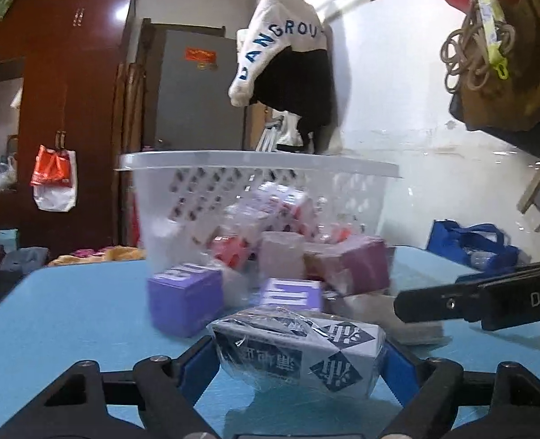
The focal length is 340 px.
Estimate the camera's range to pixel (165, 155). Approximately 26.4 cm.
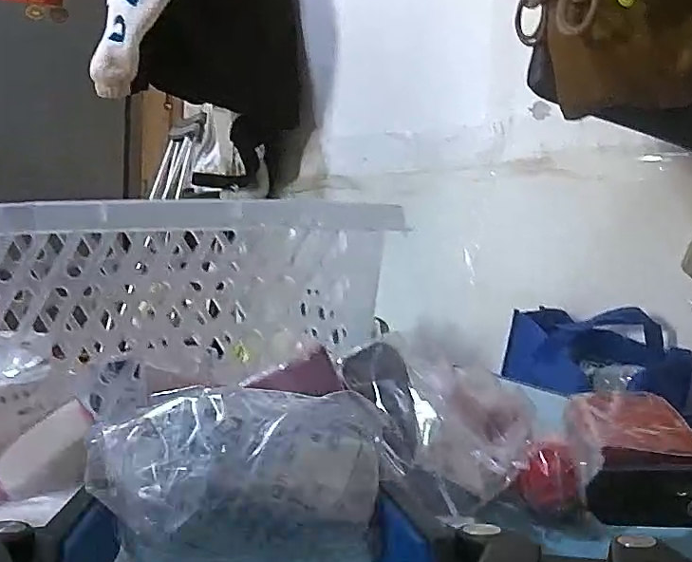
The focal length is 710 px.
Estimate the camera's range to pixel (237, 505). Approximately 12.2 cm.
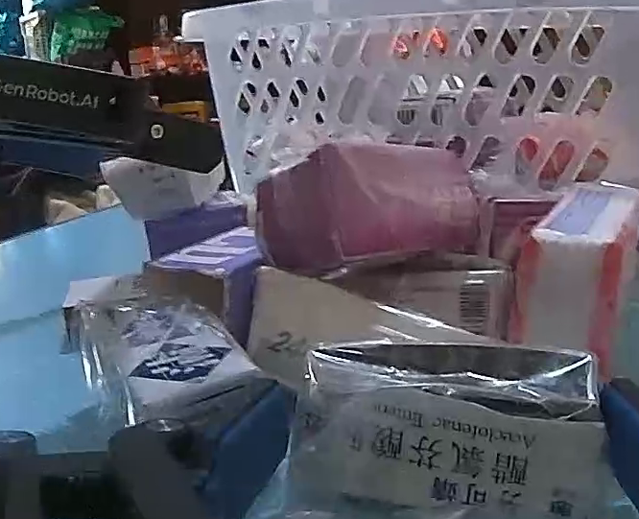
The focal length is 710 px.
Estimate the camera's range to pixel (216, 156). Approximately 27.6 cm.
